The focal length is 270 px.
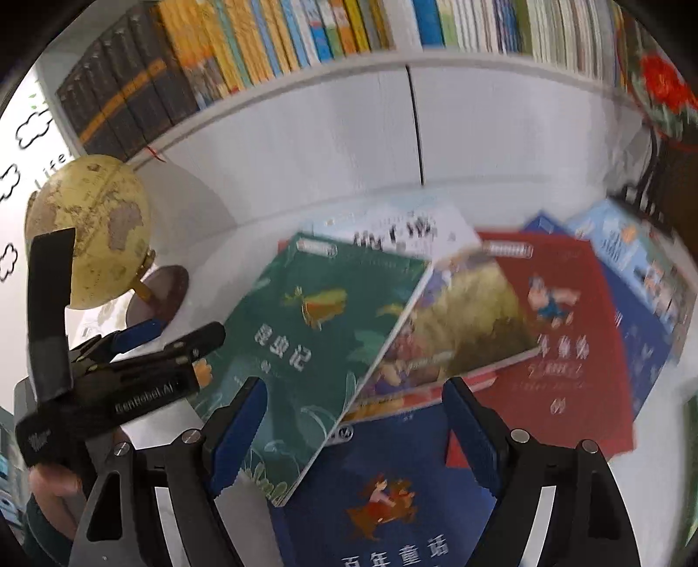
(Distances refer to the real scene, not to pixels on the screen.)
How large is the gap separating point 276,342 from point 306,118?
0.252m

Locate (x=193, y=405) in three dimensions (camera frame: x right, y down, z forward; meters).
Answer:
(-0.152, 0.091, 0.214)

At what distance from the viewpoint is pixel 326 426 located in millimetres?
168

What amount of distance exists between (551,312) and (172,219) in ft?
1.669

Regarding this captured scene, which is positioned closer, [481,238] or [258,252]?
[481,238]

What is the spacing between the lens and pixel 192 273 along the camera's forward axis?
1.122ft

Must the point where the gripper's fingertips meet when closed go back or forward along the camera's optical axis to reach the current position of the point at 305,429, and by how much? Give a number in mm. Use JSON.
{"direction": "forward", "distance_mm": 42}

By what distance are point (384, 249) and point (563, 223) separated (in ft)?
0.766

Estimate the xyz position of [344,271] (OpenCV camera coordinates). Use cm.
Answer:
(-0.7, -3.4, 23.8)

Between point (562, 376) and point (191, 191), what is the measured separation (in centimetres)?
47.7

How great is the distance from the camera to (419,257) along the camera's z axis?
0.216m

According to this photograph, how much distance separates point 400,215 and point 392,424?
21.5 centimetres

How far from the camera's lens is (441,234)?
0.813 ft

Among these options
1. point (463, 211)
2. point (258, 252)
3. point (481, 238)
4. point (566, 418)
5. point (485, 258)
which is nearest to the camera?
point (566, 418)

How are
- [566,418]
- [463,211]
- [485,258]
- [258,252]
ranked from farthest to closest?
[258,252]
[463,211]
[485,258]
[566,418]

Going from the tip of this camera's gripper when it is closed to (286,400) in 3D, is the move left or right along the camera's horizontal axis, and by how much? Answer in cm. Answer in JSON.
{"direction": "left", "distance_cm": 5.0}

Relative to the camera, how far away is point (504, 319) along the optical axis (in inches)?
6.86

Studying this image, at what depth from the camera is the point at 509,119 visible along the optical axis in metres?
0.235

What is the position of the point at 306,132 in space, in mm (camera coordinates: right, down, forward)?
(-55, -212, 267)

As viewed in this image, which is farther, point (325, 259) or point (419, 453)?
point (325, 259)

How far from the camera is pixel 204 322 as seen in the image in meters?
0.279

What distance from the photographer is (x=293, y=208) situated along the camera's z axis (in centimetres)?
35.9

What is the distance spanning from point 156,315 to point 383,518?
34.6 centimetres

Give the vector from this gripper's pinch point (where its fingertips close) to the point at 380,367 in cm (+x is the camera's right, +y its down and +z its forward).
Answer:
(1.9, 0.5, 5.9)

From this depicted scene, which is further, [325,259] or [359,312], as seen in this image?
[325,259]

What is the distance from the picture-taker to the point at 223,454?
2.63 inches

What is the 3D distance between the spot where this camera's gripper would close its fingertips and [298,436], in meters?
0.077
